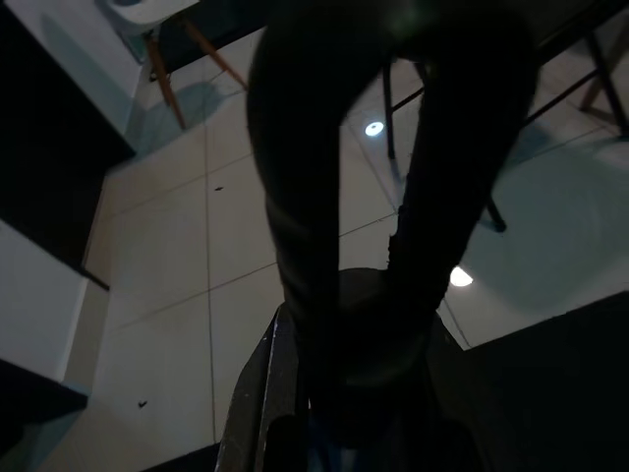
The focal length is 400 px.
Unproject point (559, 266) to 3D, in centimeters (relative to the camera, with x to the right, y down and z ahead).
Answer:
(50.9, 7.3, 82.9)

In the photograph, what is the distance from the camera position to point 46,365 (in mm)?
948

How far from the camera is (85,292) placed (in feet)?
3.753

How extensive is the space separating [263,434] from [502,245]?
0.934 m

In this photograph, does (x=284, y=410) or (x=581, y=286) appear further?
(x=581, y=286)

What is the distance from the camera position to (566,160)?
966 mm

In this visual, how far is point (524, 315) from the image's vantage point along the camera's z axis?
0.798 metres

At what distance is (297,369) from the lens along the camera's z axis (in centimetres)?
7.1

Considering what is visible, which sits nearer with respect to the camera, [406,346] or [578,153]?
[406,346]

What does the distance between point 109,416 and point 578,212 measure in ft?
3.874

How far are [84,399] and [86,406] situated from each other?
0.019 meters

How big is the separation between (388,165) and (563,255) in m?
0.515

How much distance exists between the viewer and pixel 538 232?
883 millimetres

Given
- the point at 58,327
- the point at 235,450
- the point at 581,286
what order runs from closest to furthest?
1. the point at 235,450
2. the point at 581,286
3. the point at 58,327

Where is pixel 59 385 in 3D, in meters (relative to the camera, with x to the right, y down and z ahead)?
(-0.608, 0.368, 0.953)

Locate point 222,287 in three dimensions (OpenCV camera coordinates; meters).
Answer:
(-0.251, 0.153, 1.095)

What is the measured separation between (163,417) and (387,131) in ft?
2.950

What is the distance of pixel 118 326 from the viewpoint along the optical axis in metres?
1.134

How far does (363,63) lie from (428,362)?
0.051 meters

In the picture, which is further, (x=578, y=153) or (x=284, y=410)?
(x=578, y=153)

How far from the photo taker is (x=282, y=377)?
0.069 meters

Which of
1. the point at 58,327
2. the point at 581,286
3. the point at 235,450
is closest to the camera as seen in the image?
the point at 235,450

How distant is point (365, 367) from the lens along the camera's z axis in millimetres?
67
